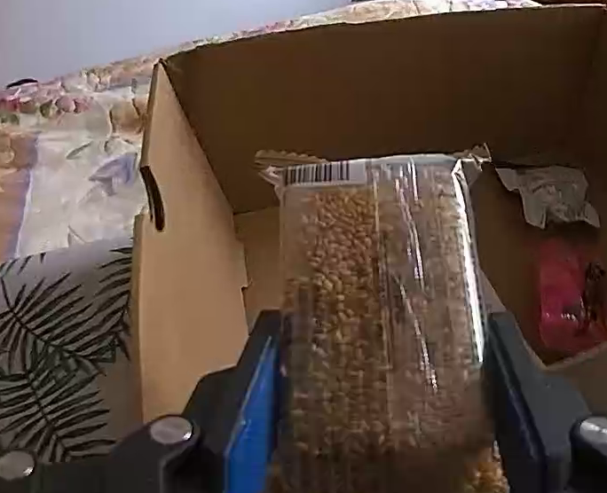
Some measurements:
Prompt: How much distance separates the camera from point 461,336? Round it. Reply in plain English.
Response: Point 461,336 sits about 4 inches away.

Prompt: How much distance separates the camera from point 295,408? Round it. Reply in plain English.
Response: Point 295,408 sits about 4 inches away.

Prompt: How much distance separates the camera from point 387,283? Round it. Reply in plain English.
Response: Point 387,283 sits about 5 inches away.

